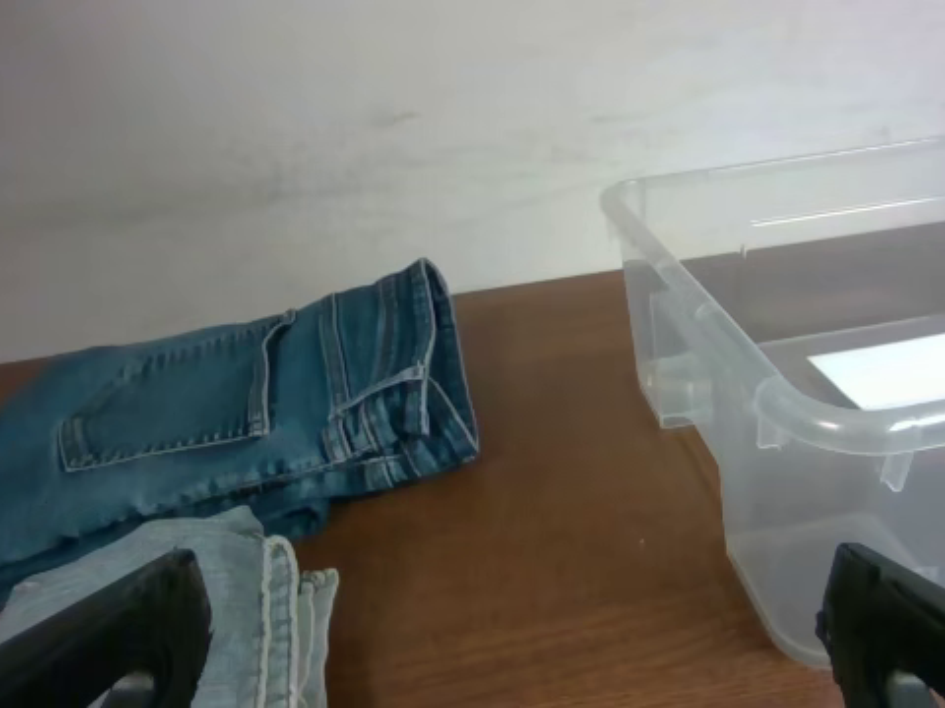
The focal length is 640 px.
How far must you still advance to be level with the container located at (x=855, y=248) (metres)? Round it. Digits only.
Answer: 0.36
Left or right of the gripper: the jeans located at (x=290, y=412)?
Answer: left
Horizontal alignment with the container requires moving which way, left or right?
Answer: right
What advance is still needed to bring the fingertips level with the jeans located at (x=290, y=412) (metres)? Round it. Digits only.
Answer: 0.28
